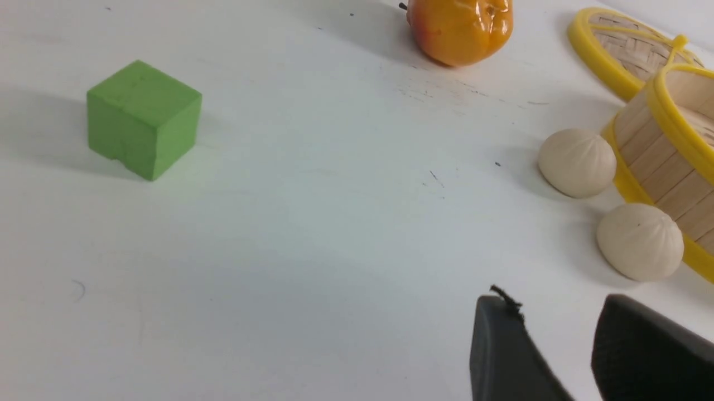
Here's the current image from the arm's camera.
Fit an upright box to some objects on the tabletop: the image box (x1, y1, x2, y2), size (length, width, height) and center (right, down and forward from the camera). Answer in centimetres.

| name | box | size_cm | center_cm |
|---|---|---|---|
| green block | [87, 61, 202, 180] | [3.6, 3.2, 3.5] | [-9.8, -3.4, 23.6] |

